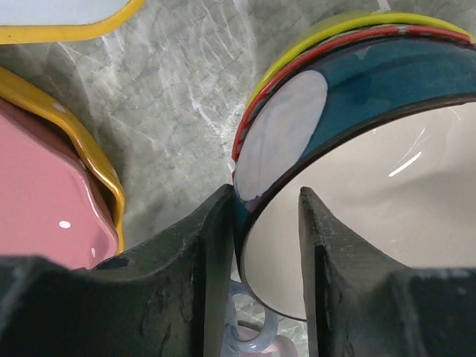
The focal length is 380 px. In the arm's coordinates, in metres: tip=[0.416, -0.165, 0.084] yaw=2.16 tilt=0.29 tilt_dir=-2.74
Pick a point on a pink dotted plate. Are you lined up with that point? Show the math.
Pink dotted plate: at (7, 198)
Spot straight below the gripper: (267, 192)
Gap right in the picture ≈ -0.141 m
Gap up in the picture ≈ -0.040 m
Picture right, in the arm's axes = (cos(yaw), sin(yaw)) = (cos(2.16), sin(2.16)) = (-0.556, 0.831)
Picture up, in the arm's axes = (-sin(yaw), cos(yaw)) = (-0.831, -0.556)
Move = gap right × picture right + gap up × picture up = -0.141 × (-0.556, 0.831) + (-0.040) × (-0.831, -0.556) = (0.112, -0.095) m
Goal = tip + move = (0.416, -0.165) + (0.112, -0.095) = (0.528, -0.260) m
Length of the move = √(0.112² + (-0.095)²) = 0.147 m
Lined up (within 0.02 m)? 0.147 ≥ 0.02, so no
